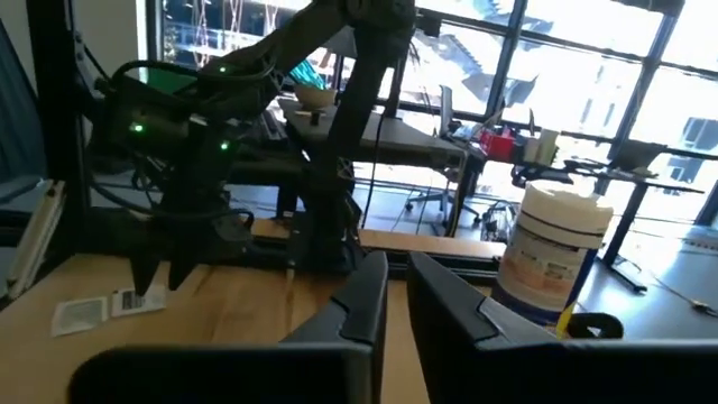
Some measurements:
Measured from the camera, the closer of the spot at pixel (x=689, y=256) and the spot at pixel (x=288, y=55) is the spot at pixel (x=288, y=55).
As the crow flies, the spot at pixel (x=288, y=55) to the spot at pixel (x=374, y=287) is 38.3 cm.
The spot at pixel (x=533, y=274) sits 45.7 cm from the camera.
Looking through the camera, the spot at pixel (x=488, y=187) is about 345.7 cm away.
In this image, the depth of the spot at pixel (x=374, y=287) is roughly 7.9 cm.
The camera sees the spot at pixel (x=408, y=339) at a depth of 46.9 cm.
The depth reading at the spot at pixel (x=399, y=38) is 48.5 cm.
